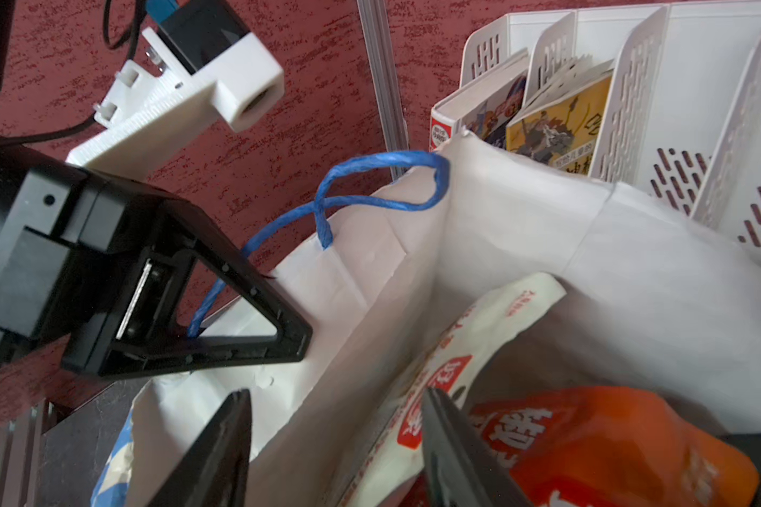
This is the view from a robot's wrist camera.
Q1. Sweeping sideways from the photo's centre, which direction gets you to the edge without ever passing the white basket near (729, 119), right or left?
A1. left

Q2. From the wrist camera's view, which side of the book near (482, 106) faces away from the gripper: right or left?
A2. right

